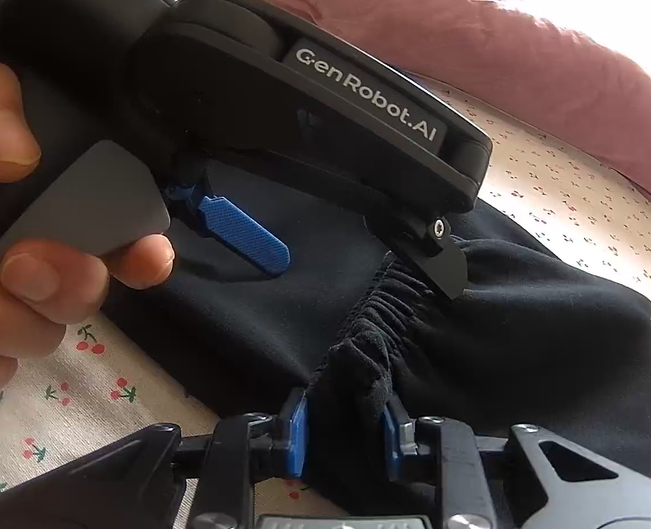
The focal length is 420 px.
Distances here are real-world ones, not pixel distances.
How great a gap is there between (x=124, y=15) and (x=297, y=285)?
0.139 metres

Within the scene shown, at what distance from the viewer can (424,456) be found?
89mm

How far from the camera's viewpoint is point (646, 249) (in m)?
0.392

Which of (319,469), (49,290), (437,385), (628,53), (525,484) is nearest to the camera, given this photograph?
(525,484)

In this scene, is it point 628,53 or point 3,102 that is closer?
point 3,102

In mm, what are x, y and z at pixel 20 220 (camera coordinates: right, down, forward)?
(-80, -13, 91)

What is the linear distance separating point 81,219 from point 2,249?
0.080 feet

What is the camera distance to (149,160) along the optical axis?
11.5 centimetres

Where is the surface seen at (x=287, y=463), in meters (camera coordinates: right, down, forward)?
(-0.009, 0.045, 0.089)

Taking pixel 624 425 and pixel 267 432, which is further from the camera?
pixel 624 425

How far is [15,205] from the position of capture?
89mm

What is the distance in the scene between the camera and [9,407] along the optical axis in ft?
0.472

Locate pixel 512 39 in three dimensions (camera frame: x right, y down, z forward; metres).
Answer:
(0.256, -0.324, 0.501)

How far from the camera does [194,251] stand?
0.712ft

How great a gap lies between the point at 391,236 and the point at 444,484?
106 mm

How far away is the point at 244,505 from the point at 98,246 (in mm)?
83

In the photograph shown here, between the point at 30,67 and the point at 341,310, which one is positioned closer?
the point at 30,67

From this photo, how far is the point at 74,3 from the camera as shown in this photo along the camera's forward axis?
72 mm

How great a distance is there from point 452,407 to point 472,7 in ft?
1.922

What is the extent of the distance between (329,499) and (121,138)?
0.136 m

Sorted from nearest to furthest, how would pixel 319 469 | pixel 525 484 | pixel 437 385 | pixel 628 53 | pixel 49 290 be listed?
1. pixel 525 484
2. pixel 49 290
3. pixel 319 469
4. pixel 437 385
5. pixel 628 53

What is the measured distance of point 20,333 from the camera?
9.6 cm

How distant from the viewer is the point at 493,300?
0.181 m
